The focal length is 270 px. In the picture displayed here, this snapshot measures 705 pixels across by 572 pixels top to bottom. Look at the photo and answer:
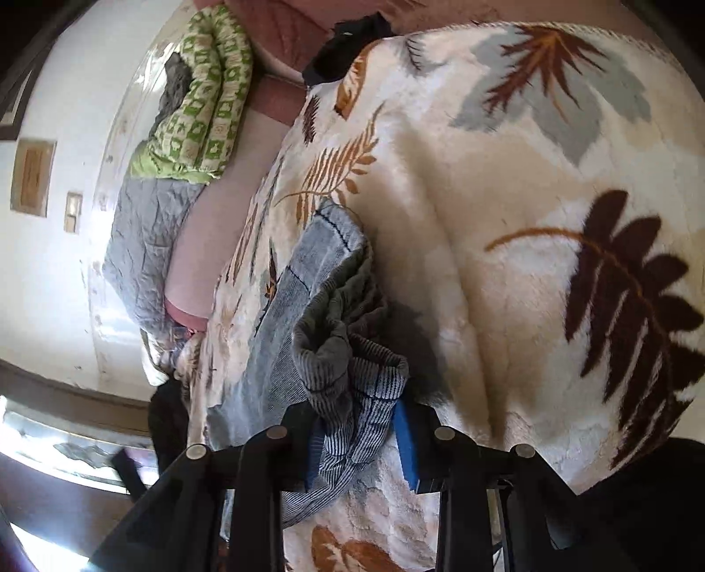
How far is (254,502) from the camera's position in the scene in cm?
4.7

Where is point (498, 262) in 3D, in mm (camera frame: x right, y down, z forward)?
(56, -18, 95)

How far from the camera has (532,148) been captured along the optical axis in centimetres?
8.3

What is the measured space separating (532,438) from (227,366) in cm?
45.7

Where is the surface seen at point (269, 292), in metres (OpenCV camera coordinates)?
(-0.102, -0.019, 0.309)

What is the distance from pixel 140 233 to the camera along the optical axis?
550 millimetres

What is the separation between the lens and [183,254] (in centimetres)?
64.2

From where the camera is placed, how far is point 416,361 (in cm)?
11.9

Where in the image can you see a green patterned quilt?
(203, 97)

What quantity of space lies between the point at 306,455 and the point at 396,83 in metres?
0.279

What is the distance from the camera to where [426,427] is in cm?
8.0

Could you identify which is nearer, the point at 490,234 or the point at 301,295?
the point at 490,234

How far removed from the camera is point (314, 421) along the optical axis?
8.7cm

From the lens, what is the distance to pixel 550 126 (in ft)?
0.244

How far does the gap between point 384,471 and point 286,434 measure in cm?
7.7

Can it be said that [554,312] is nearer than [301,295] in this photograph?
Yes

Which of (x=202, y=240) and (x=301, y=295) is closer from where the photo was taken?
(x=301, y=295)

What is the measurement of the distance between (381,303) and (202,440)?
2.203 feet
